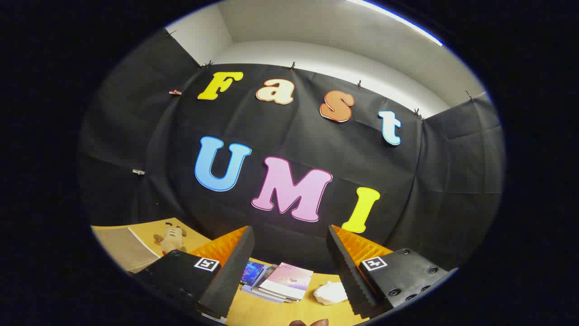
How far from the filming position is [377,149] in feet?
2.481

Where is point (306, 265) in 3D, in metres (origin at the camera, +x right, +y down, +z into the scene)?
(0.067, 0.641, 0.689)

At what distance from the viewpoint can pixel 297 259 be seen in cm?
69.6

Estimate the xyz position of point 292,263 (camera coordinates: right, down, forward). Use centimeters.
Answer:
(-0.9, 62.8, 69.2)

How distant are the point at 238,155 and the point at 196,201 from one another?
436 mm

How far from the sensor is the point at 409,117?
2.493 ft

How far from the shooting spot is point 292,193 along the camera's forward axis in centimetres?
74.5

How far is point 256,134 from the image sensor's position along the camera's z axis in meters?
0.789

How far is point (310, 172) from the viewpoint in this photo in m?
0.753

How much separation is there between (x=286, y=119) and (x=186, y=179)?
2.534ft

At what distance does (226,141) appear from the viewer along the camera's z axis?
2.600 feet

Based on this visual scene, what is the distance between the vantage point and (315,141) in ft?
2.524

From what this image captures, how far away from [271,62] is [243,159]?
2.971 ft

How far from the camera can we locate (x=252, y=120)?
799 mm

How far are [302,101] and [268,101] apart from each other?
0.683 ft

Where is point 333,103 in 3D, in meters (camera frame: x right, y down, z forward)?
(0.232, -0.449, 0.791)

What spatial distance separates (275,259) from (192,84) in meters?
1.632

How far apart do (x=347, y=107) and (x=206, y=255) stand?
0.945 meters
